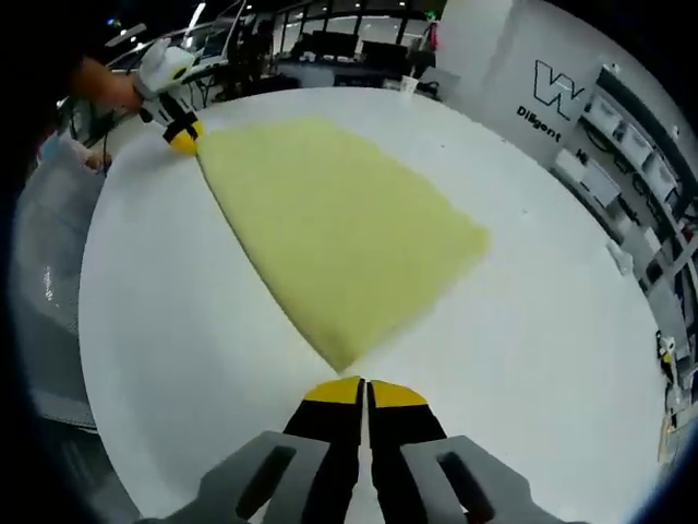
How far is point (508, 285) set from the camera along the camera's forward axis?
7.86 inches

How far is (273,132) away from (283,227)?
224 mm

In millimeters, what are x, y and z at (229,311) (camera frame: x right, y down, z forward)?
(-89, 26, 136)

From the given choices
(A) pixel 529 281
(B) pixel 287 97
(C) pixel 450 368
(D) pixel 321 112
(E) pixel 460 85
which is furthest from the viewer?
(E) pixel 460 85

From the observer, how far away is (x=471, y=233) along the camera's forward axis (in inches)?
8.99

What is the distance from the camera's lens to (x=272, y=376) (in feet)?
0.391

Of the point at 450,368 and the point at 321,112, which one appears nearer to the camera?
the point at 450,368

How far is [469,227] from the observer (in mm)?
233

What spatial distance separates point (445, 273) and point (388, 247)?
0.173ft

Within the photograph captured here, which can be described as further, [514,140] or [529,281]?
[514,140]

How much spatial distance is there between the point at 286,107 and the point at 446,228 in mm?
445

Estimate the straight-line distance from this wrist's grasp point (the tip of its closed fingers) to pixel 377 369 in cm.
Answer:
0.9

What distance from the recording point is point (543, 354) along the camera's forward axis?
6.29 inches

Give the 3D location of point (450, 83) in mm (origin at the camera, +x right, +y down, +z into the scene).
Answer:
(818, -1741, 1464)

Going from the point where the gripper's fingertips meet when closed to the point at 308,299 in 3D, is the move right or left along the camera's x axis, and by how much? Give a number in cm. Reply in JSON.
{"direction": "left", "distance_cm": 4.7}

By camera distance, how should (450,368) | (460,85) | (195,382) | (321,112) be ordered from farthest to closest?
(460,85)
(321,112)
(450,368)
(195,382)

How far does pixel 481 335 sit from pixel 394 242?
10.6 centimetres

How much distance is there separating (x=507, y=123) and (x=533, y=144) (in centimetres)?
34.5

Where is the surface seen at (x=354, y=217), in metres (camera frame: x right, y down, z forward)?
(-0.006, -0.050, 0.204)

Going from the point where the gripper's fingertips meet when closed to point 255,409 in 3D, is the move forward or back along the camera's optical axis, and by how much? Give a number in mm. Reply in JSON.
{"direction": "back", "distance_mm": 23}

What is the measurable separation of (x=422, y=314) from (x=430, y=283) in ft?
0.091

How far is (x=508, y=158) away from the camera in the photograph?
1.610 feet

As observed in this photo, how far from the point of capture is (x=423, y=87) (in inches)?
61.28

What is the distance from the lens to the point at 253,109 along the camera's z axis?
37.7 cm

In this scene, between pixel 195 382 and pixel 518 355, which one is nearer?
pixel 195 382

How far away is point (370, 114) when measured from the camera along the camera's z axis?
1.411ft

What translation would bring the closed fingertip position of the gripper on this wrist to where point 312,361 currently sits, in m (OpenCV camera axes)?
(-0.041, -0.002, 0.002)
